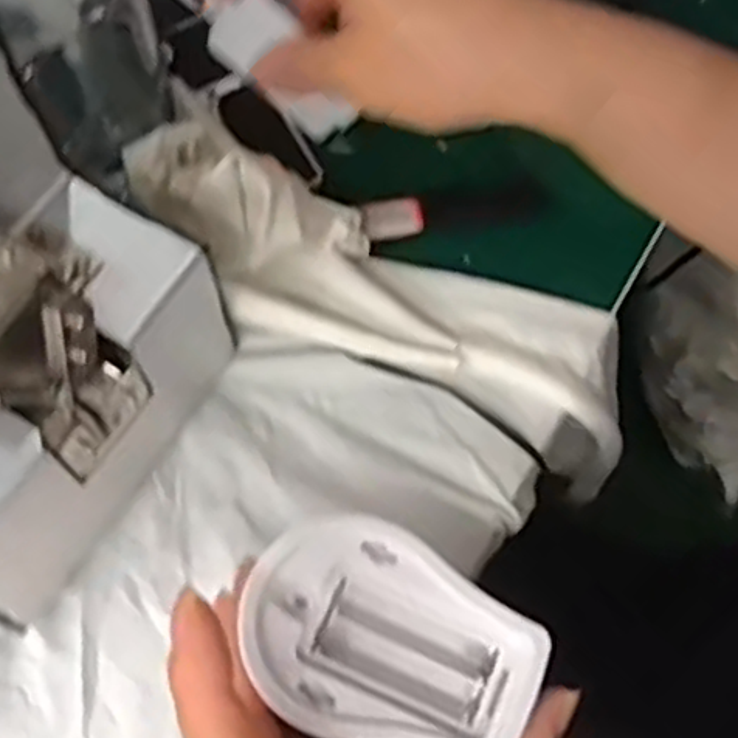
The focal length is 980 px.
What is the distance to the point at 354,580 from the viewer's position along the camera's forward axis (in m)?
0.30

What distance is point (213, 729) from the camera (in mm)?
246

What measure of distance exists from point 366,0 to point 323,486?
0.554 ft

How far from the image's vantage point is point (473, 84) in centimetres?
32.5

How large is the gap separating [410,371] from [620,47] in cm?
13.2

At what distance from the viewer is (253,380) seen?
37.2 cm

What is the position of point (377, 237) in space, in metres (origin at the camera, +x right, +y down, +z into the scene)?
(0.003, -0.052, 0.387)

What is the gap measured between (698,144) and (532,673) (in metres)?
0.18

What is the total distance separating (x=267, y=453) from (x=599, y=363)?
13.2cm

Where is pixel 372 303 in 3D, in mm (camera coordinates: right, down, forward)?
(1, -25, 368)

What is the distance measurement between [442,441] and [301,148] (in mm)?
140

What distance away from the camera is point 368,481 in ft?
1.16

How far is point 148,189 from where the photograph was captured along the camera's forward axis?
13.98 inches

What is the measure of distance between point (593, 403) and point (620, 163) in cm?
9.1

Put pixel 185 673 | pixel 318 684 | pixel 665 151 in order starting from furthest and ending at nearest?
1. pixel 665 151
2. pixel 318 684
3. pixel 185 673

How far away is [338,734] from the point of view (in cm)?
27.9

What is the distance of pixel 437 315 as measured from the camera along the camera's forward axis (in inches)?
14.87

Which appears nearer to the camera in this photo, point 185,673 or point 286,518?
point 185,673

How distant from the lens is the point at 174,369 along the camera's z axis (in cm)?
36.8

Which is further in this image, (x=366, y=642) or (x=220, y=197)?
(x=220, y=197)

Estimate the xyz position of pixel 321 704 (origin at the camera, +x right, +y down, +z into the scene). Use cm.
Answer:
(-1.3, 9.6, 28.2)

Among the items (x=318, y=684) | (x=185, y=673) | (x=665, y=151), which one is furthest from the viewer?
(x=665, y=151)

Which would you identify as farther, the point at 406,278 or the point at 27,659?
the point at 406,278
